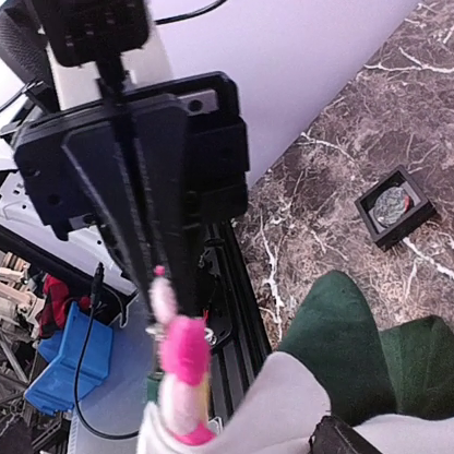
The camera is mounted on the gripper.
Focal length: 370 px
Still short of the round metal disc after the jaws advance 40 cm straight ahead?
Answer:
No.
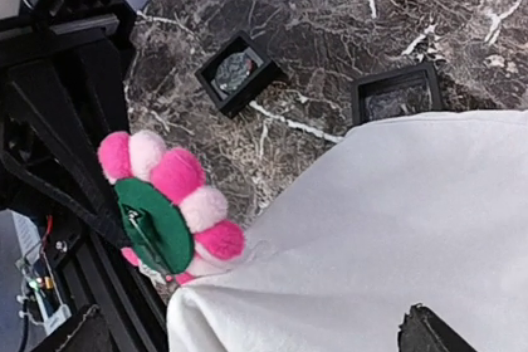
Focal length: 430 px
Still short of the pink petal at pixel (179,175) after the jaws advance 2.4 cm straight ahead?
Answer:
Yes.
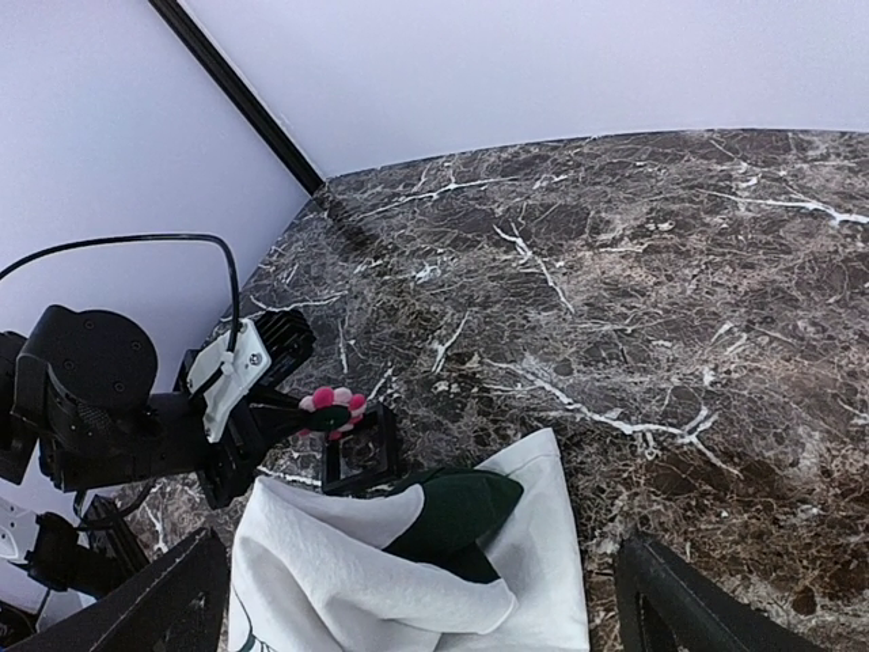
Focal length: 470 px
Still short of the pink petal at pixel (323,397) after the jaws advance 12 cm straight ahead?
Answer:
Yes.
